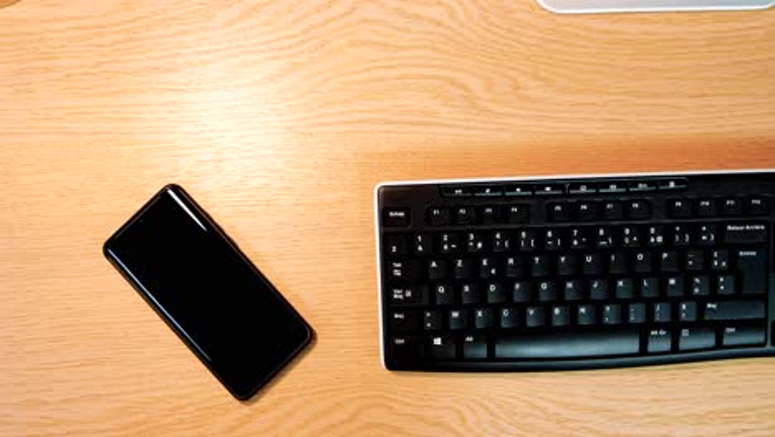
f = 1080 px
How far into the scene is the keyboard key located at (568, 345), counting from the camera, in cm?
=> 79.1 centimeters
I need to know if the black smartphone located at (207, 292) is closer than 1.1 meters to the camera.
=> Yes
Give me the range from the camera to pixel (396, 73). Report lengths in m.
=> 0.797 meters
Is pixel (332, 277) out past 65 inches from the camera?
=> No
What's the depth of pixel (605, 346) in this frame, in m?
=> 0.791 meters
